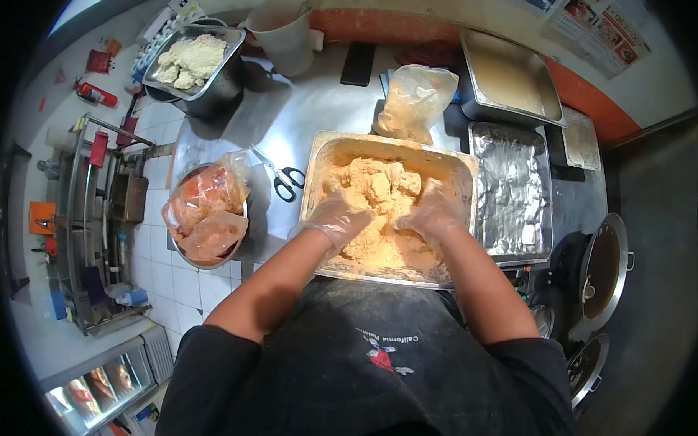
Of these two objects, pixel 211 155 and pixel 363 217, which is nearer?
pixel 363 217

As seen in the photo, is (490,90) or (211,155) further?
(211,155)

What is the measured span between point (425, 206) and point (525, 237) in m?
0.388

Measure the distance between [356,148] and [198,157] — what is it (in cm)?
48.0

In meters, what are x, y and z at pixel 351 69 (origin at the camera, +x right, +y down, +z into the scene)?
(0.003, -0.419, 0.570)

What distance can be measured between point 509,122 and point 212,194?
0.809 metres

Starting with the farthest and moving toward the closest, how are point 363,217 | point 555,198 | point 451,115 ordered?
point 555,198 → point 451,115 → point 363,217

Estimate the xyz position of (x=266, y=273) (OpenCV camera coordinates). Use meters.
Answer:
(-0.119, 0.079, 0.314)

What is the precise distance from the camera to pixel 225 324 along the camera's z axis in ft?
0.890

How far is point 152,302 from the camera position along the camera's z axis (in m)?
1.482

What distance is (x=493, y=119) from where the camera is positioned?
0.532m

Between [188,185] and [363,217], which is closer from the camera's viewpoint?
[363,217]

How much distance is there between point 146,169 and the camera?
1567mm

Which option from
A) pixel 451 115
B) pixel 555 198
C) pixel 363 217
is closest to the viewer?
pixel 363 217

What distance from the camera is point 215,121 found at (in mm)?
570

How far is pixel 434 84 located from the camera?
411mm

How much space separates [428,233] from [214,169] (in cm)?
47.2

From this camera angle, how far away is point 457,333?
0.254 meters

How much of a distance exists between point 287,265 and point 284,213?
26.4cm

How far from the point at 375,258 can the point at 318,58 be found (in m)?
0.579

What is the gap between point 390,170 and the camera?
0.471 m

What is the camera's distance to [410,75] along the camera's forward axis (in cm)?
43.7

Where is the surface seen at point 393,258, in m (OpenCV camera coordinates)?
(0.098, 0.089, 0.509)
